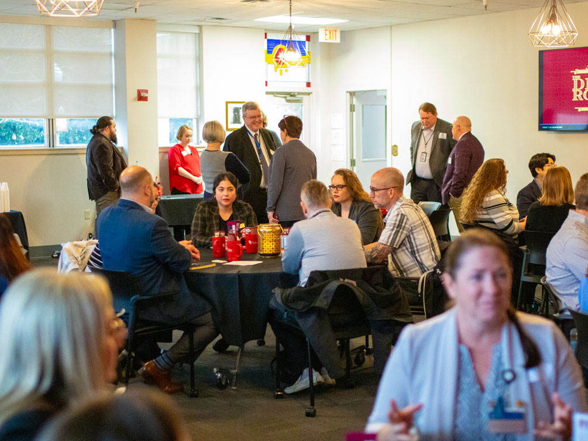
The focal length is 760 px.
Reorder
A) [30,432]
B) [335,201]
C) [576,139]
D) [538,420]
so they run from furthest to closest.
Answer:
[576,139] > [335,201] > [538,420] > [30,432]

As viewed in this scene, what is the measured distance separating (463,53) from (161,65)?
4221mm

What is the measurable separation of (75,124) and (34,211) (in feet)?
4.28

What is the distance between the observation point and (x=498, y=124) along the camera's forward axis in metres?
9.86

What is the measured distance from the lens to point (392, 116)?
37.4 feet

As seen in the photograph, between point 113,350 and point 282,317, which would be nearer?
point 113,350

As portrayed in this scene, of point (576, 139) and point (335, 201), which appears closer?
point (335, 201)

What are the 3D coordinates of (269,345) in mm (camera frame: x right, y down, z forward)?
(-188, 962, 5884)

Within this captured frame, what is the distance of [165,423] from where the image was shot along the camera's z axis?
1.05 metres

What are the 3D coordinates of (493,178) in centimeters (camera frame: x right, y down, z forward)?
(154, -32, 586)

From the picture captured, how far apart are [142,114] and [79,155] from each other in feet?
3.31

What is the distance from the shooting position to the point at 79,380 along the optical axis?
1609mm

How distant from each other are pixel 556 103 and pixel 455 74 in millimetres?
1693

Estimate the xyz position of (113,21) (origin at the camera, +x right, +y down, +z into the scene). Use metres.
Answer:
(-2.43, -2.68, 10.36)

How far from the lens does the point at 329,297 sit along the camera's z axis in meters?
4.08

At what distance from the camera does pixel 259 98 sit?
38.4 ft

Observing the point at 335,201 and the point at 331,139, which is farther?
the point at 331,139

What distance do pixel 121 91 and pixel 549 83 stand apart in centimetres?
554

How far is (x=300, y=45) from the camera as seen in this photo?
1216 centimetres

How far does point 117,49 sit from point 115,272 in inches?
266

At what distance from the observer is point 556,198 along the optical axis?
571cm

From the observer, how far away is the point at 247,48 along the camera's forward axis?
11553 millimetres

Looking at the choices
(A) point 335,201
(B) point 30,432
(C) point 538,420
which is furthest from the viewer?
(A) point 335,201
